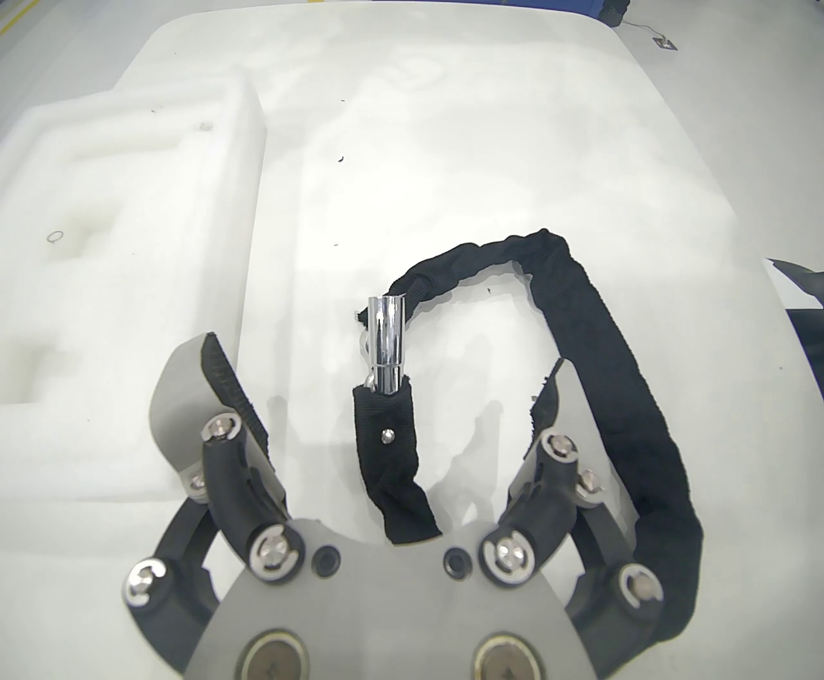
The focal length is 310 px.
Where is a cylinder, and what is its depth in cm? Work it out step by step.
Position in the image: (387, 312)
Edges: (386, 296), (386, 393)
Span in the image = 393 - 296 = 97 px
Real span: about 4.7 cm
Distance = focal length * real span / span in the image = 310 * 4.7 / 97 = 15.0 cm
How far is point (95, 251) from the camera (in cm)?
17.7
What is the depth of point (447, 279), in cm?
18.8
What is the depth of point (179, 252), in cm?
17.1
